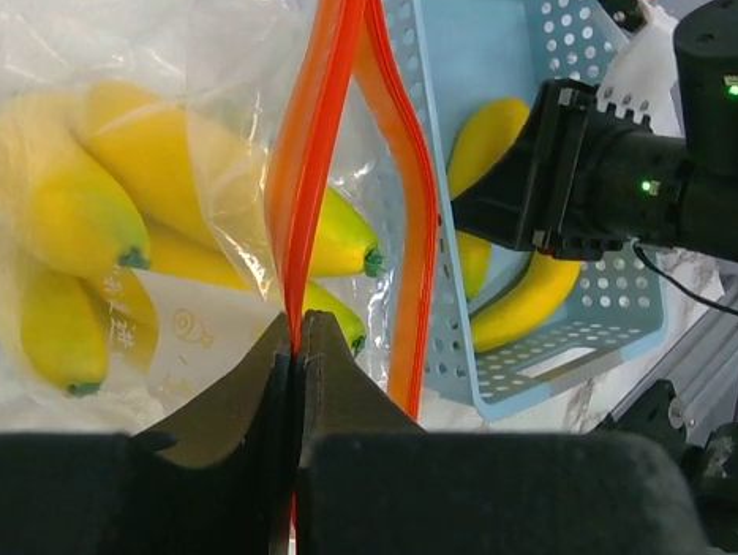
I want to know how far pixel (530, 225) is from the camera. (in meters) 0.362 m
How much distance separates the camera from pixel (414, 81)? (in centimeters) 33.9 cm
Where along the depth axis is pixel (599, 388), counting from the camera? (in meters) 0.566 m
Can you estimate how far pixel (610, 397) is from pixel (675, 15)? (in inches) 15.8 in
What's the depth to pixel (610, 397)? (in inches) 22.7 in
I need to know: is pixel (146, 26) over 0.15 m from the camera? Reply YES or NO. YES
